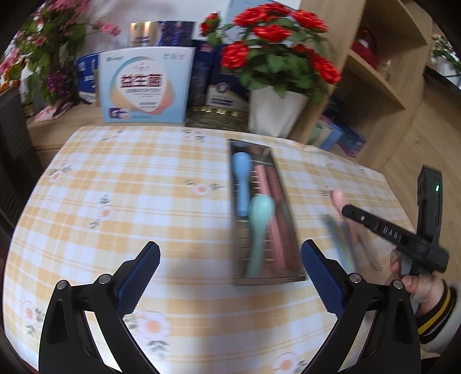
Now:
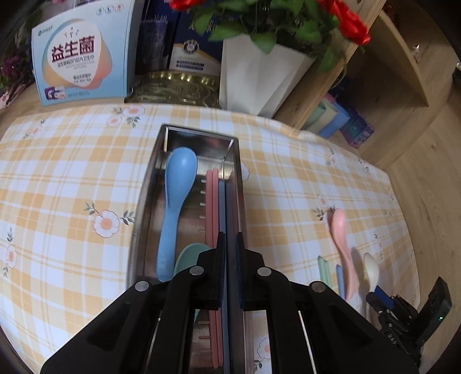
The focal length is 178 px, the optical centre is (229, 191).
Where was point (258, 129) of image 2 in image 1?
[279, 145]
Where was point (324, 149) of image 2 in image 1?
[324, 156]
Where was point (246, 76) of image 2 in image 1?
[269, 111]
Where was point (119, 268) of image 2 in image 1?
[214, 211]
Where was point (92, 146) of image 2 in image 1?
[177, 150]
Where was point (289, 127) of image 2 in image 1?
[298, 143]
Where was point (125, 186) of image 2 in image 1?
[209, 172]
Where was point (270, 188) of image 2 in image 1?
[291, 177]
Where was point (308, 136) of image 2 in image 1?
[312, 149]
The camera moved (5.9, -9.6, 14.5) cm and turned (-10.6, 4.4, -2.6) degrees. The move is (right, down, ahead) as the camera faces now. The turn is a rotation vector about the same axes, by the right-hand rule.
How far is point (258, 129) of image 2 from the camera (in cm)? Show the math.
In image 1: (279, 145)
Lens distortion: small
Without the rotation = (279, 145) rotated by (10.6, -4.4, 2.6) degrees = (270, 111)
Shift in y = 111 - 129 = -18 px
Pixels from centre = 111 - 191 = -80 px
Depth = (focal length × move down - pixels from centre × move ahead) / shift = (178 × (-9.6) - (-80) × 14.5) / (-18) = (-1708.8 - (-1160)) / (-18) = -548.8 / (-18) = 30.5 cm
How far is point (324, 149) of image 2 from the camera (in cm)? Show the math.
In image 1: (324, 156)
Lens distortion: too large to triangulate
Depth by eye ≈ 35.1 cm
